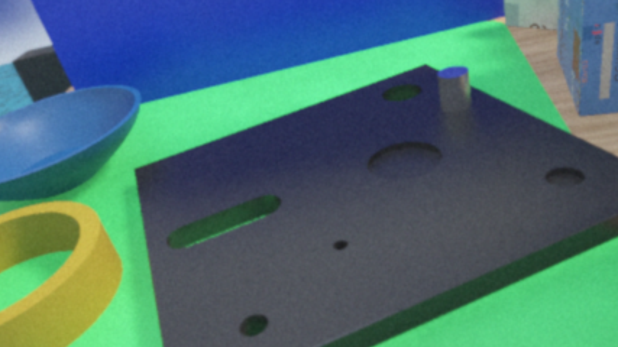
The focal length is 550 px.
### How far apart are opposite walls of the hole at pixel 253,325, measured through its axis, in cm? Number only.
1.0

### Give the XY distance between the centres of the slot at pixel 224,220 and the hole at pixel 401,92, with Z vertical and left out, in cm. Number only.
13.5

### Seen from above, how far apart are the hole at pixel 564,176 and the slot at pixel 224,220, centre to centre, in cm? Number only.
14.1

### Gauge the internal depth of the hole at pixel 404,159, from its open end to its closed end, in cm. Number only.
0.4

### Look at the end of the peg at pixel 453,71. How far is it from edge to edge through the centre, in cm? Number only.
1.5

